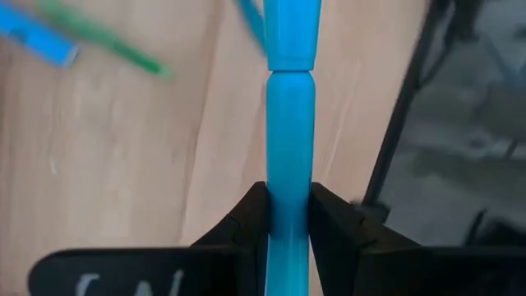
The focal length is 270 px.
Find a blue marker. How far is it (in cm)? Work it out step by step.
Location: (289, 123)
Edges: (266, 148), (313, 148)
Size in pixels = 313 − 266 = 47 px
Actual size ≈ 1.6 cm
Depth = focal length × actual size ÷ size in pixels = 270 × 1.6 ÷ 47 = 9.2 cm
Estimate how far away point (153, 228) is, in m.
0.24
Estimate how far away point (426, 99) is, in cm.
29.7
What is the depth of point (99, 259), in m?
0.04
